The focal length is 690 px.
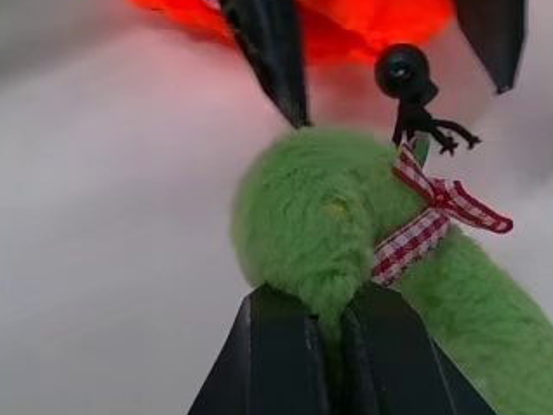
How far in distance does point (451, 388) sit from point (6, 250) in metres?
0.166

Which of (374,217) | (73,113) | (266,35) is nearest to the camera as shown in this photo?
(374,217)

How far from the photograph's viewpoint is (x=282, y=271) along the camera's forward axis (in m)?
0.088

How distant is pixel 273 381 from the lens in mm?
70

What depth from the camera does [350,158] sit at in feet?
0.322

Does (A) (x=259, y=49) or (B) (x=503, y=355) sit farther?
(A) (x=259, y=49)

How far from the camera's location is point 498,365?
0.330ft

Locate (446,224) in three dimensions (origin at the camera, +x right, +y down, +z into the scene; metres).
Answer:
(0.027, 0.003, 0.110)

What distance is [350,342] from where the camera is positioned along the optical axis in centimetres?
8.0

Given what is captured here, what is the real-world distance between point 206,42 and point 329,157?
0.182 meters

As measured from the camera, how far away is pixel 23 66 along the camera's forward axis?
0.247 metres

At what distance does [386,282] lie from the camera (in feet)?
0.332

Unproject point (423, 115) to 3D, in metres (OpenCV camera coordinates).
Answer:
(0.044, -0.027, 0.210)

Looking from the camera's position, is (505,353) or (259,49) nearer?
(505,353)

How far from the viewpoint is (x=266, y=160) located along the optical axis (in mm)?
99

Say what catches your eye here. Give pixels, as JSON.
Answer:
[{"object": "fuzzy green tag", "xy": [402, 278]}]

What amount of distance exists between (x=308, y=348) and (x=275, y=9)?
5.07 inches

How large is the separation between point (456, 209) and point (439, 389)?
0.161 ft
